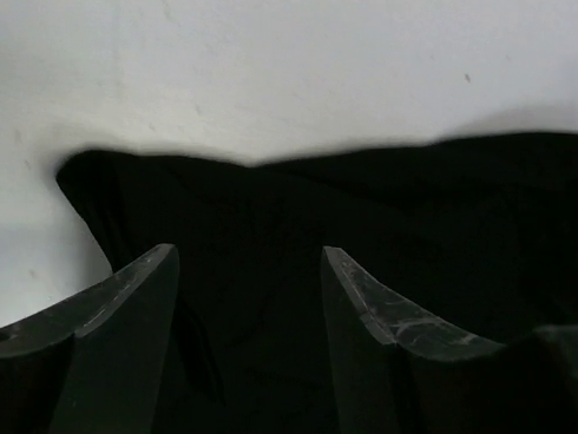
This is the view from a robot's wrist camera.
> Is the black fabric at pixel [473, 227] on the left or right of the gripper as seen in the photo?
right
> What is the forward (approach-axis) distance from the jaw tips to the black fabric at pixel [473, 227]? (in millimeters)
183 mm
